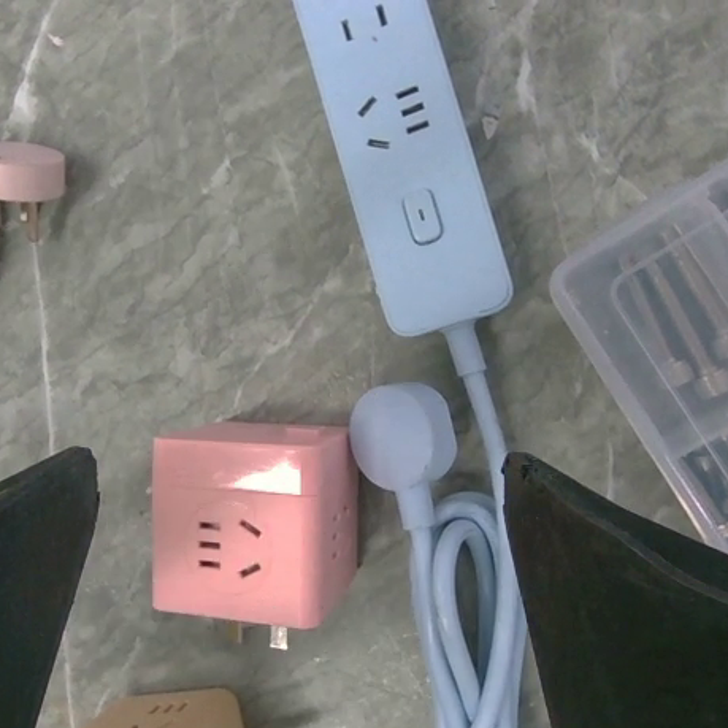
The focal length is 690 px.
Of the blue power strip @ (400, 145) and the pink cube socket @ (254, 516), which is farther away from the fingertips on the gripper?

The blue power strip

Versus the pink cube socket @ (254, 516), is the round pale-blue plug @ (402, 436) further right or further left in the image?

Right

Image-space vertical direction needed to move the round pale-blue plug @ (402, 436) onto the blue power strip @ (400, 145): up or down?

Up

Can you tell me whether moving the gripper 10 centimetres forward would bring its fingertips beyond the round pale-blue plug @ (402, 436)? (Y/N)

Y

